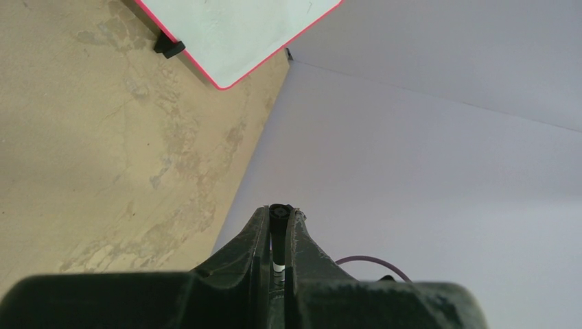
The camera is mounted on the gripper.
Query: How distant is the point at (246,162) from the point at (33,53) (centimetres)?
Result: 58.0 cm.
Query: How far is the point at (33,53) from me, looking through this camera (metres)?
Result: 0.277 m.
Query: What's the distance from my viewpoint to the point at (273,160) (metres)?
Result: 0.866 m.
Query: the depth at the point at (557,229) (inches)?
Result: 27.7 in.
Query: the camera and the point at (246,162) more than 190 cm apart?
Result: No.
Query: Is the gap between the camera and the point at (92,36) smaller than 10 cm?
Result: No.
